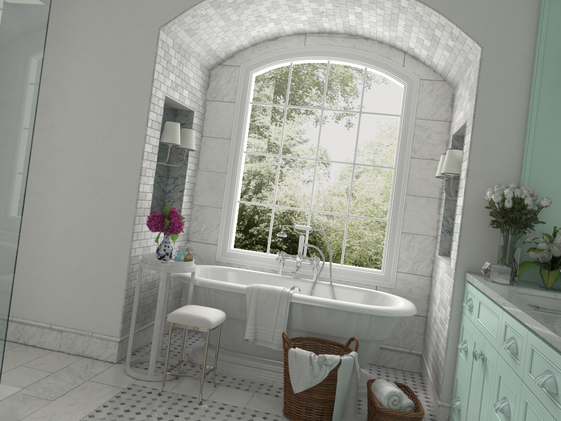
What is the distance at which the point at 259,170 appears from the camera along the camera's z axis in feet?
33.7

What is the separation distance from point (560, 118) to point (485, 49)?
2.29 feet

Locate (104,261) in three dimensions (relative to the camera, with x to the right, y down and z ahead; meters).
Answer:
(-1.44, 0.59, 3.98)

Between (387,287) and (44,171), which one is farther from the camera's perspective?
(387,287)

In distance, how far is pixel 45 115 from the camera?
4144mm

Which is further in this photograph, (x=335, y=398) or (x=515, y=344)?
(x=335, y=398)

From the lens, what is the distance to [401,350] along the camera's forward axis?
4649 millimetres

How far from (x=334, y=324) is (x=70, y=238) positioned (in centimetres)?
228

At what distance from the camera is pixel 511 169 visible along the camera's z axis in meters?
3.41

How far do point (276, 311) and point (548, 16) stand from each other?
113 inches

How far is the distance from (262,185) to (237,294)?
639cm

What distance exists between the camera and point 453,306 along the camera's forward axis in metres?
3.45

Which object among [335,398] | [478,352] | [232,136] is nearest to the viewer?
[478,352]

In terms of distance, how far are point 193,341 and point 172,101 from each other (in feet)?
7.59

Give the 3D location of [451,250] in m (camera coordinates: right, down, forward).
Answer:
(1.30, 0.46, 3.69)

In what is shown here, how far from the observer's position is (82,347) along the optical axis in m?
3.99

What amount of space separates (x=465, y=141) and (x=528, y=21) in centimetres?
93

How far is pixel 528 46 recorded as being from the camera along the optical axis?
11.2ft

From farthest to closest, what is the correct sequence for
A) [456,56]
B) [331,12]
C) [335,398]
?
[331,12]
[456,56]
[335,398]

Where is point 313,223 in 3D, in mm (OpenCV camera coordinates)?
(682, 685, 9992)

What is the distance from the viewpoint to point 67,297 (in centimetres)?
404

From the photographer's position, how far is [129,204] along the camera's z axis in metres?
3.96

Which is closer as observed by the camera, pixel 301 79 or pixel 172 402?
pixel 172 402
